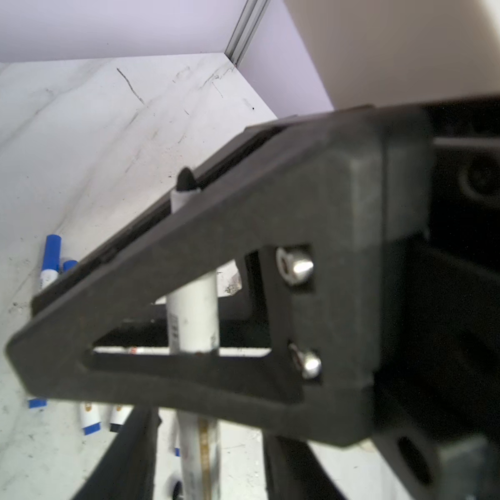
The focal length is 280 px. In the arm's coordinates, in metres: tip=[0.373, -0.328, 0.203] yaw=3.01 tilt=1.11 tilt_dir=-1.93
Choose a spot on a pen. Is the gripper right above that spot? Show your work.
Pen: pixel (194, 311)
Where the gripper would land: (210, 409)
Gap right in the picture ≈ -0.021 m
Gap up in the picture ≈ 0.015 m
Picture right, in the arm's axes = (cos(yaw), sin(yaw)) = (cos(3.01), sin(3.01)) = (-0.991, 0.131)
Picture up, in the arm's axes = (-sin(yaw), cos(yaw)) = (-0.131, -0.991)
Move = gap right × picture right + gap up × picture up = -0.021 × (-0.991, 0.131) + 0.015 × (-0.131, -0.991) = (0.019, -0.018) m
New position = tip + move = (0.373, -0.328) + (0.019, -0.018) = (0.392, -0.346) m
Length of the move = √(0.019² + (-0.018)²) = 0.026 m
Lined up (within 0.02 m)? 0.026 ≥ 0.02, so no
